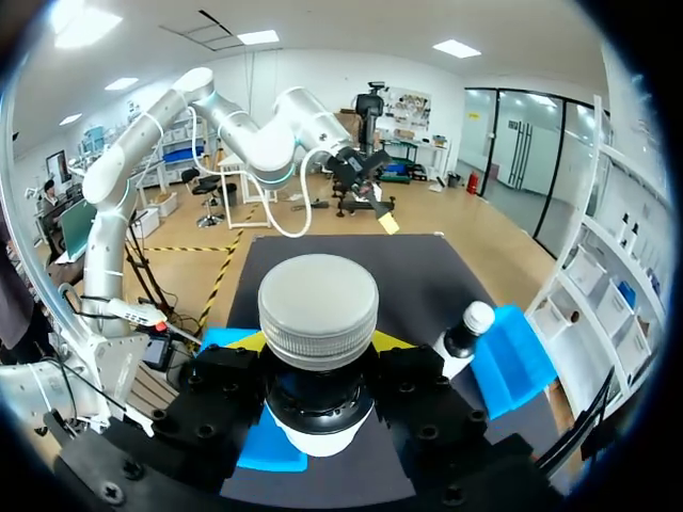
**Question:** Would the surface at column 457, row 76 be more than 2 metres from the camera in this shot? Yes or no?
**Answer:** Yes

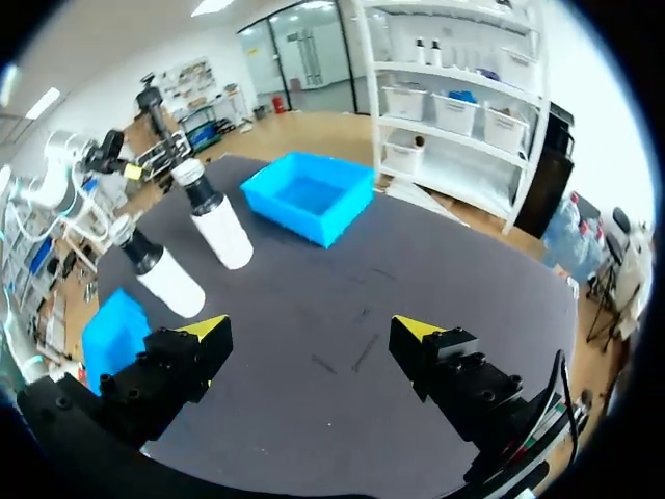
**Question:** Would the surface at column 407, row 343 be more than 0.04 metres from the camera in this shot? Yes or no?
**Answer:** Yes

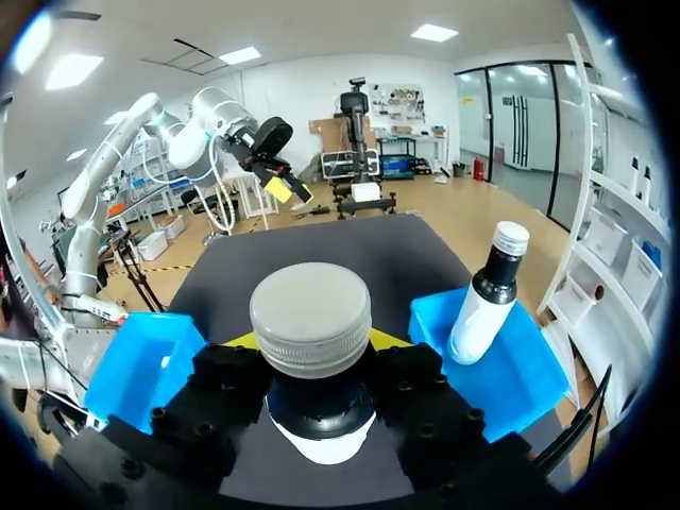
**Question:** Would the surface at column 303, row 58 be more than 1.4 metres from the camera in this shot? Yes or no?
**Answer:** Yes

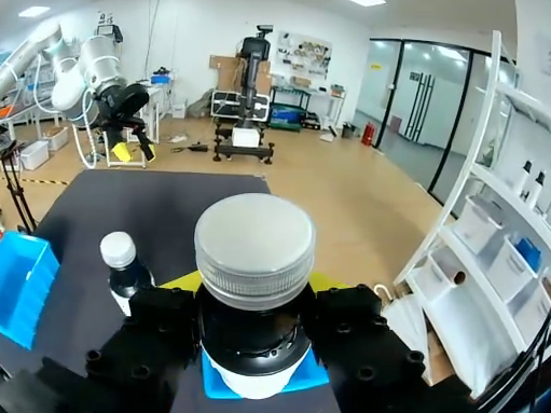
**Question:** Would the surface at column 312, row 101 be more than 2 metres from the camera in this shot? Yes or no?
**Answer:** Yes

